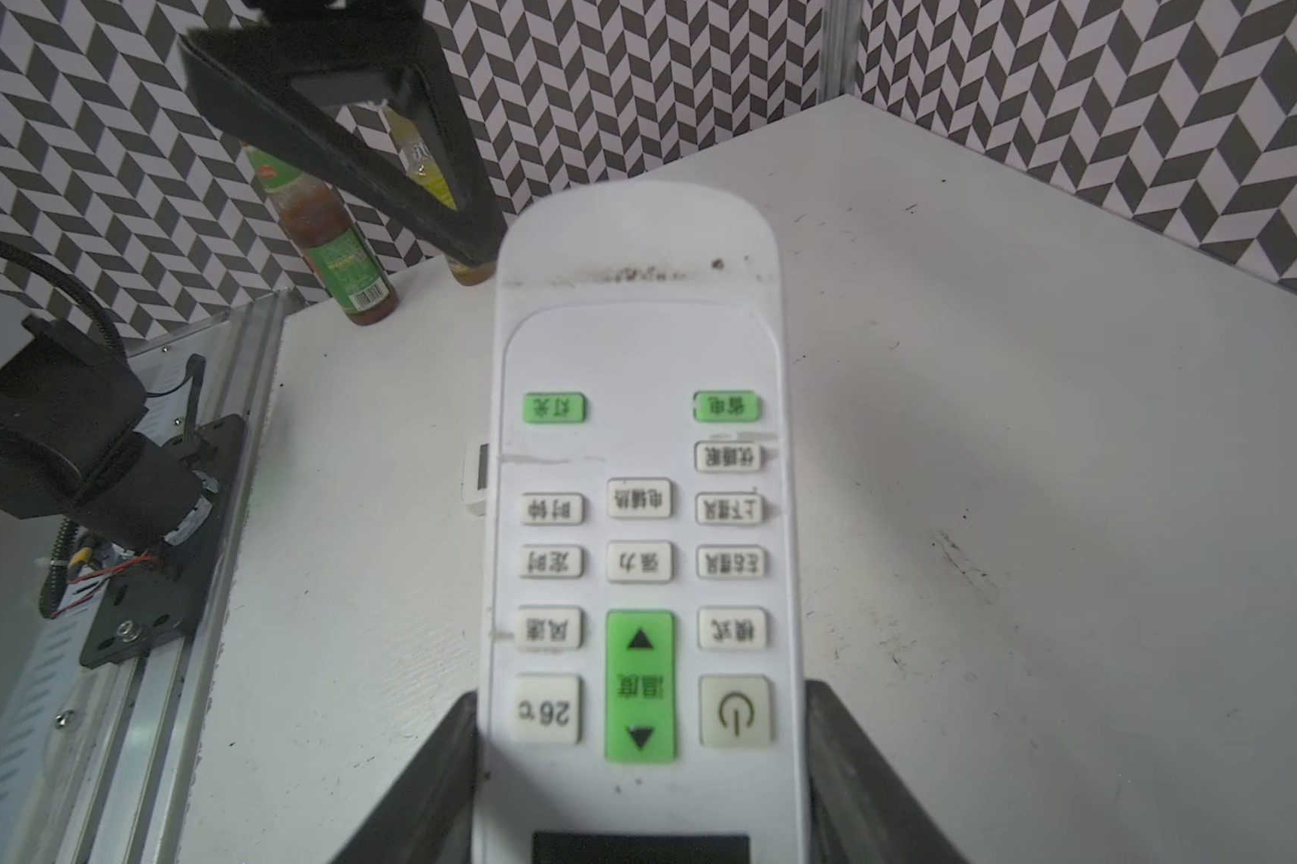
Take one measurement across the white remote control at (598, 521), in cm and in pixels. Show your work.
Physical span ≈ 5.3 cm
Edges: (488, 521), (793, 521)
Span in pixels = 793 - 488 = 305 px
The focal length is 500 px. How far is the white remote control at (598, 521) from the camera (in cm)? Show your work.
Depth = focal length × physical span / span in pixels = 500 × 5.3 / 305 = 8.7 cm
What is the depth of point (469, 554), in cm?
31.8
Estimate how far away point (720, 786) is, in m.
0.08
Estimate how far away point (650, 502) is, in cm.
8.7
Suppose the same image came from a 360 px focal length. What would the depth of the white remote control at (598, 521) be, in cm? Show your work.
Depth = focal length × physical span / span in pixels = 360 × 5.3 / 305 = 6.3 cm
